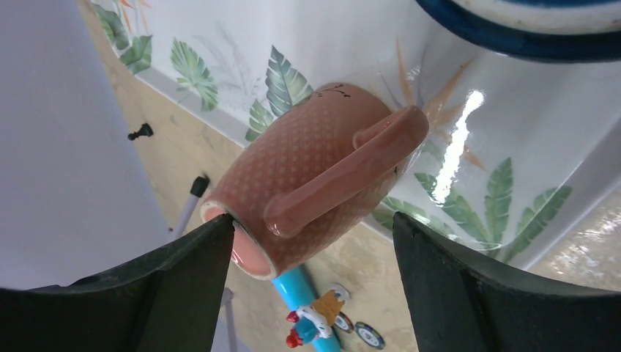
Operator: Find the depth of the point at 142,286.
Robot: About 0.068 metres.
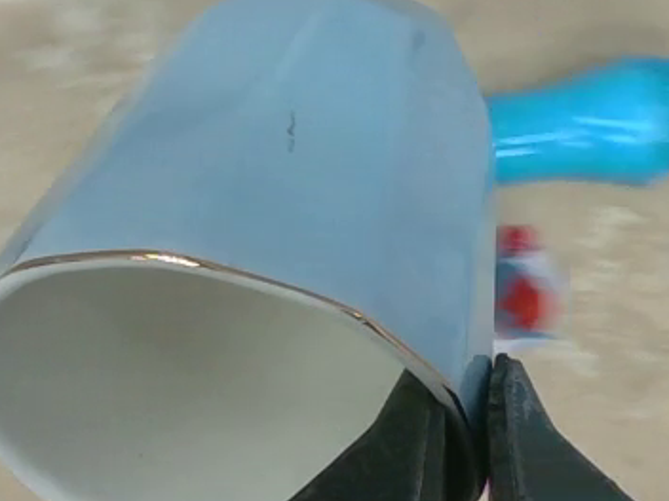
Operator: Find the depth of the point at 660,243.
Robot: About 0.335 metres.
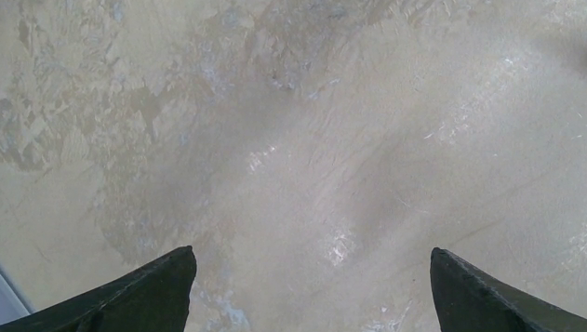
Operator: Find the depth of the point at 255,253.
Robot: About 0.297 metres.
